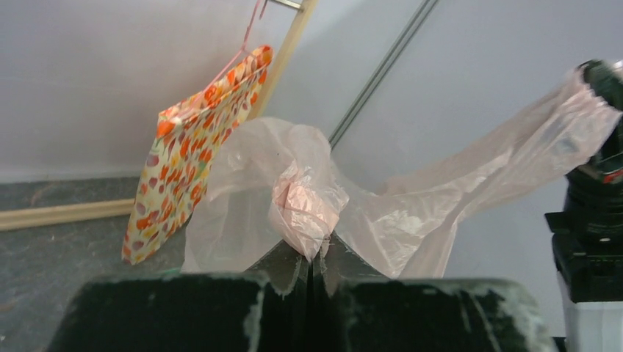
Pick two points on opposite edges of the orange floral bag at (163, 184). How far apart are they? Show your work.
Real size ≈ 42.2 cm
Edge pixels: (122, 257), (229, 69)
Apparent size = √((229 - 122)² + (257 - 69)²) = 216 px
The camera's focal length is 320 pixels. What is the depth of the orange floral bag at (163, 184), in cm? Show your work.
Depth = focal length × real size / apparent size = 320 × 42.2 / 216 = 62.5 cm
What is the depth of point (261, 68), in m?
0.708
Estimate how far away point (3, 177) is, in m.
0.654
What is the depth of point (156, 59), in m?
0.648
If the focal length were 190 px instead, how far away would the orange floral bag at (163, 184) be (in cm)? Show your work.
Depth = focal length × real size / apparent size = 190 × 42.2 / 216 = 37.1 cm
